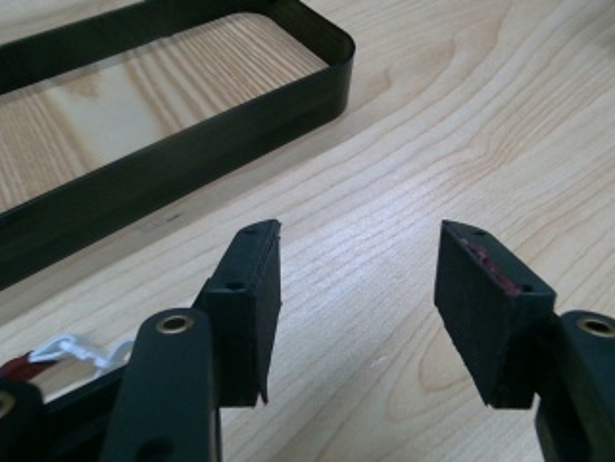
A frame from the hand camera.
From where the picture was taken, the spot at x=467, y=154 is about 7.4 inches away.
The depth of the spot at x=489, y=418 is 5.0 inches.
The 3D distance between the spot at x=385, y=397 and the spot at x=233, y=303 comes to 3.1 inches.
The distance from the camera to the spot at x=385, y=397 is 5.1 inches.
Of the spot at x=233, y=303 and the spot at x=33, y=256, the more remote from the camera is the spot at x=33, y=256.
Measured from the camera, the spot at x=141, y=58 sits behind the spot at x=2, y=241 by 3.0 inches.
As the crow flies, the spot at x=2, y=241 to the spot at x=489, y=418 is 6.4 inches.
